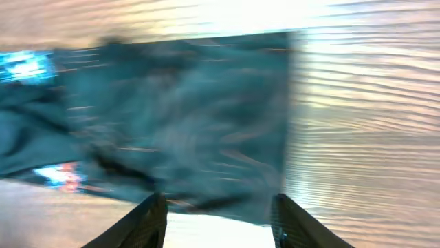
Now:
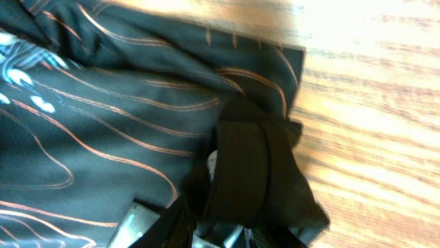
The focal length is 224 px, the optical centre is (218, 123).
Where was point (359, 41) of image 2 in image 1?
[217, 14]
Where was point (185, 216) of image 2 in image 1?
on the gripper
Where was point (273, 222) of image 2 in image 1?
on the gripper
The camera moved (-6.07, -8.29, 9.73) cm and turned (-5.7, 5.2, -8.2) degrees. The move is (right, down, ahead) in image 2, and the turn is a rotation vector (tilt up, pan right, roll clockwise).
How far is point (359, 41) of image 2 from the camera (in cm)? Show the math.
Match in image 1: (217, 14)
Lens distortion: small
With the camera's turn undone = (217, 14) rotated by (5.7, -5.2, 8.2) degrees = (214, -16)
Disparity in x = 214 − 359 = -145 px
Pixels from centre = 214 − 218 = -4 px
Depth = (focal length × move right − pixels from centre × move ahead) ÷ disparity = (224 × (-6.07) − (-4) × 9.73) ÷ (-145) = (-1359.68 − (-38.92)) ÷ (-145) = -1320.76 ÷ (-145) = 9.1 cm
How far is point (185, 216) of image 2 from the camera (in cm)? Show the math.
Match in image 1: it moves with the camera, so can't triangulate
Estimated depth ≈ 8.4 cm
